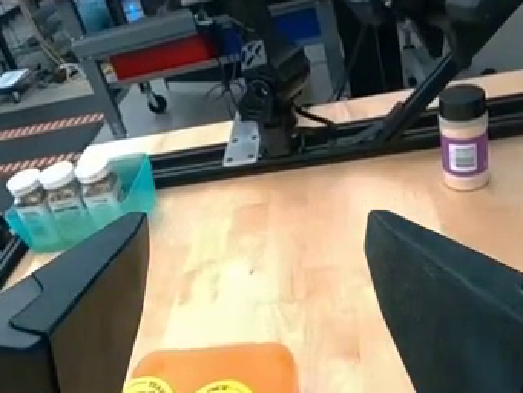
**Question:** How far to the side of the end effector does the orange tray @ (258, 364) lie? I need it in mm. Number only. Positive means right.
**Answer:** 28

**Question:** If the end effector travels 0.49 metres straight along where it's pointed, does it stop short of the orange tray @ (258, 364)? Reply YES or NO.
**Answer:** NO

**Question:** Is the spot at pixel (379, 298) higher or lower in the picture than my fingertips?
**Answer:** lower

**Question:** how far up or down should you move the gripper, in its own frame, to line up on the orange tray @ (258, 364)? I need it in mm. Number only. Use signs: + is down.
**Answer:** 220

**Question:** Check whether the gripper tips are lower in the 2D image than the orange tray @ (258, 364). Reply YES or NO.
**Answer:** NO

